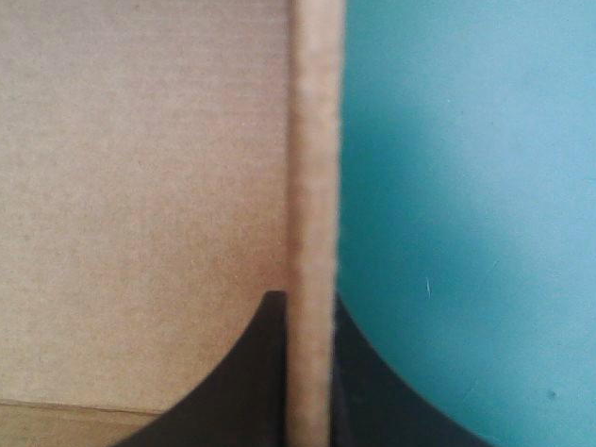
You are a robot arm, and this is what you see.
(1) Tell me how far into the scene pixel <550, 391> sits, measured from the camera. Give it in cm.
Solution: 23.7 cm.
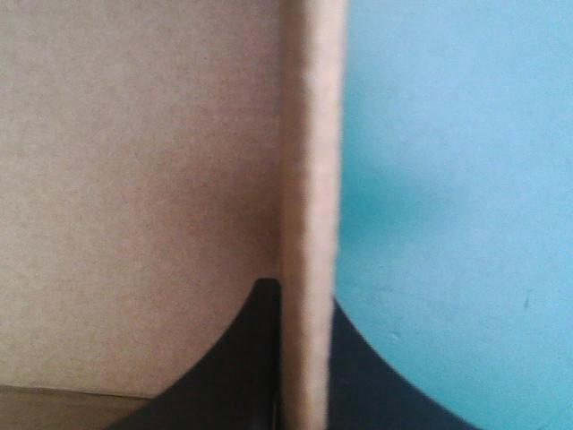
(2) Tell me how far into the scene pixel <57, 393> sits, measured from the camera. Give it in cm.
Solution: 17.0 cm.
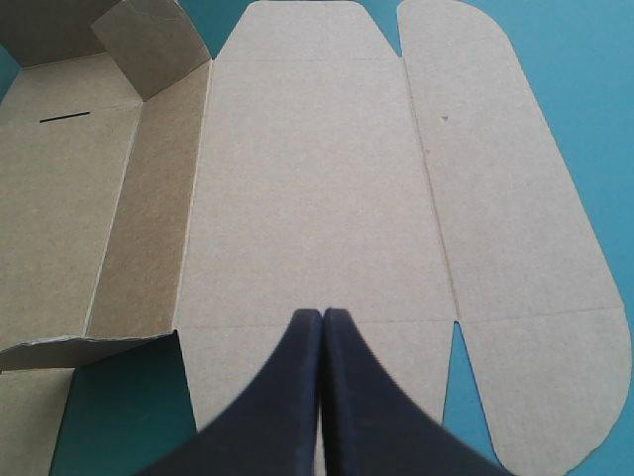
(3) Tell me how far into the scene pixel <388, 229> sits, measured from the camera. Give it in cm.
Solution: 30.3 cm.
